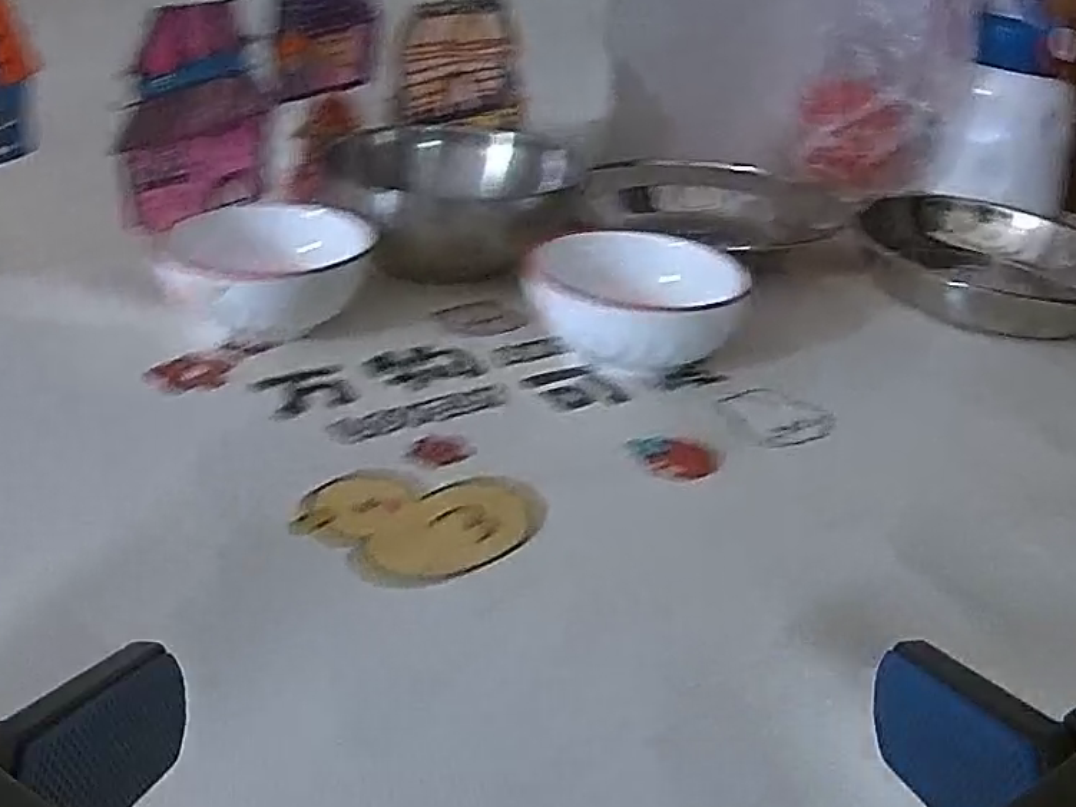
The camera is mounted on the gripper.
- depth at the deep steel bowl at 457,205 (cm): 46
- the deep steel bowl at 457,205 est. width (cm): 11
